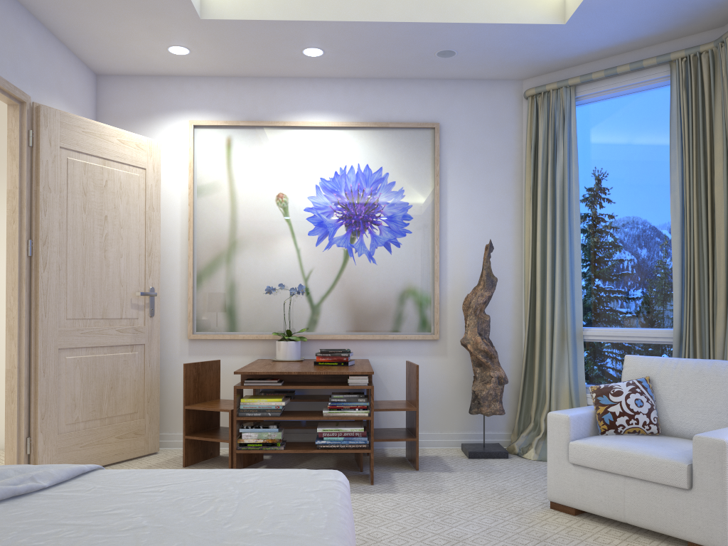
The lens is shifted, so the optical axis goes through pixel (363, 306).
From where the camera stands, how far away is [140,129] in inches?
166

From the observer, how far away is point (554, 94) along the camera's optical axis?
4079mm

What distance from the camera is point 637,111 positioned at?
3.86 metres

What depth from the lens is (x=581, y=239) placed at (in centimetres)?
409

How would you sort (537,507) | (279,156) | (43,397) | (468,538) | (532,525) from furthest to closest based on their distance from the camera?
(279,156), (43,397), (537,507), (532,525), (468,538)

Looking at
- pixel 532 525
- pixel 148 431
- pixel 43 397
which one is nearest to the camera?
pixel 532 525

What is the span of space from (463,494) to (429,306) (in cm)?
144

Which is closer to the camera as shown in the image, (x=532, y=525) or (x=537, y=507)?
(x=532, y=525)

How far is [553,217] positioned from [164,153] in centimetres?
261

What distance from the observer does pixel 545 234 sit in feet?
13.5

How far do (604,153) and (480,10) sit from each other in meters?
1.23

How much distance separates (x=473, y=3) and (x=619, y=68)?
3.33 feet

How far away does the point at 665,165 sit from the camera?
12.3ft

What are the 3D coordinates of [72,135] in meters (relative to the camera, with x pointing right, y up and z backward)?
(-1.63, 0.95, -3.51)

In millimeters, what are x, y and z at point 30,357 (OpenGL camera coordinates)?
(-1762, -270, -3330)

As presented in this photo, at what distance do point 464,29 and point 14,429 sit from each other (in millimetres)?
3238

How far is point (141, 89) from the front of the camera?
4.23 m

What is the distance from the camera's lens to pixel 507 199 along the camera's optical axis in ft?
14.0

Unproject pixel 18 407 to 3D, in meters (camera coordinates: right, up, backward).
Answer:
(-1.80, -0.52, -3.28)

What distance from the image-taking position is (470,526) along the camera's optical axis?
2694 millimetres

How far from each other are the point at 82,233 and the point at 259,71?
1.56 meters
